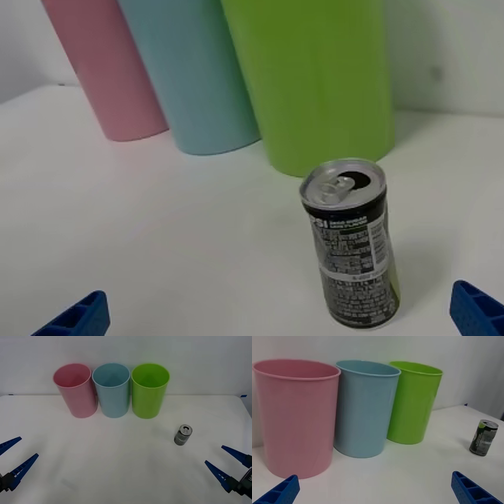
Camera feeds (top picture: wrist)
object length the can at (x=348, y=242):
4.4 inches.
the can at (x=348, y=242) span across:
1.8 inches.
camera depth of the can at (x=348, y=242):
10.5 inches.
